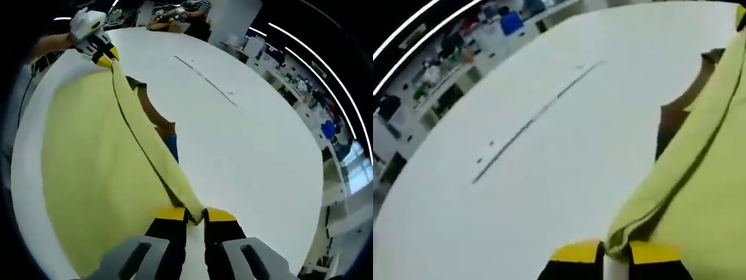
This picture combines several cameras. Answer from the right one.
[INFO] closer to camera (the brown template seen at (678,114) vs the white table seen at (487,216)): the brown template
[INFO] depth reading for the point at (681,14): 37cm
[INFO] lens-to-point at (627,189) distance: 15cm
[INFO] far object the point at (709,245) vs the point at (720,103): the point at (720,103)
